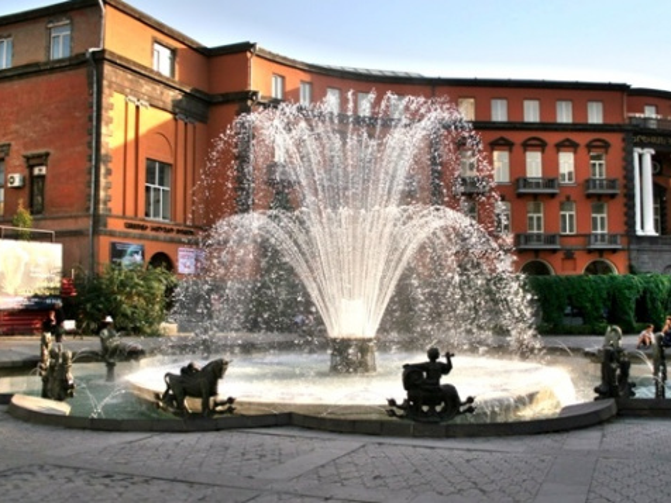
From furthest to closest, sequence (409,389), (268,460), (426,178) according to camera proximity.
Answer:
1. (426,178)
2. (409,389)
3. (268,460)

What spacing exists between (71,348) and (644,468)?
1640 cm

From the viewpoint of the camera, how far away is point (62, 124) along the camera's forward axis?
3108 cm

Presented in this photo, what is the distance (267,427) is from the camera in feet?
29.6

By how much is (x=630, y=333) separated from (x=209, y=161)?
23149mm

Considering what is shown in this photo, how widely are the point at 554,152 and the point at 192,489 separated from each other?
4829cm

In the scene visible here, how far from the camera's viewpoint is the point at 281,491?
6165 mm

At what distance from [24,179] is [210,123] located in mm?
9414

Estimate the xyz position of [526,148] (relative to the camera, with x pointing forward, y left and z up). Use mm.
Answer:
(50529, -13311, 7169)

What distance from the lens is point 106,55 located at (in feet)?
98.5

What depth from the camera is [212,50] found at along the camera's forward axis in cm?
3700

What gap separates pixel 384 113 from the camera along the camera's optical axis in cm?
4625

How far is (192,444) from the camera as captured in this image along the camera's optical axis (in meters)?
8.09

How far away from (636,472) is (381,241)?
9369 mm

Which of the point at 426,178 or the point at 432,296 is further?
the point at 426,178

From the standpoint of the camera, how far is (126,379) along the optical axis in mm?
14189

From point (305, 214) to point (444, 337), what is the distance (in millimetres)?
12527

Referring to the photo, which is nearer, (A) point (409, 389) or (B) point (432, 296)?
(A) point (409, 389)

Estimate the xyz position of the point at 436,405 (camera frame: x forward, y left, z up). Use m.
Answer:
(8.72, -1.21, -1.84)

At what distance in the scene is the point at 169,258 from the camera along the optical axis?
3386 cm

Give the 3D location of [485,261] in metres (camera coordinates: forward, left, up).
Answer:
(43.76, -9.06, -0.60)

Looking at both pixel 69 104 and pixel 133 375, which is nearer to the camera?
pixel 133 375

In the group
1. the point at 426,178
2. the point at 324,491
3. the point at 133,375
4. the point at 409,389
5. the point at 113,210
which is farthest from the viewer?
the point at 426,178
